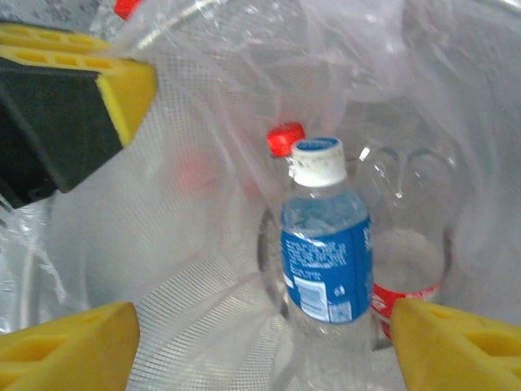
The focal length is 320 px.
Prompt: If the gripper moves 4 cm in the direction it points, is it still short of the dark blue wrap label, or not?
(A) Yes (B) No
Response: (A) Yes

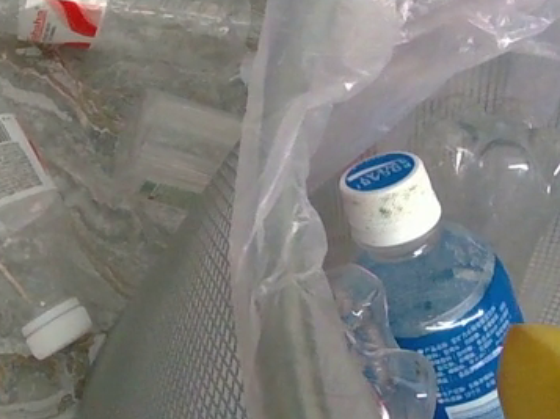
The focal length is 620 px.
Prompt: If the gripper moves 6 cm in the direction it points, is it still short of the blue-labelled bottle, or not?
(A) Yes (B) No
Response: (A) Yes

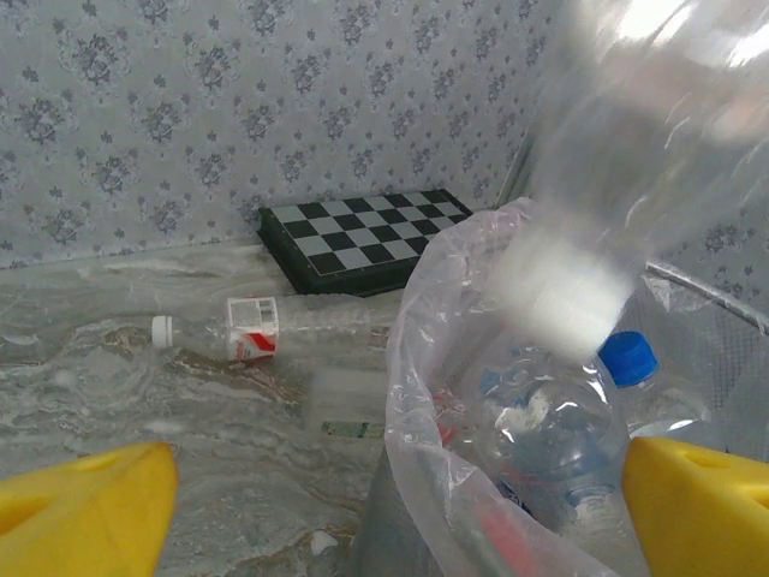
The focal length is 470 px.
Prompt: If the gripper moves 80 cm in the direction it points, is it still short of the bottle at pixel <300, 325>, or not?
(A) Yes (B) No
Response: (B) No

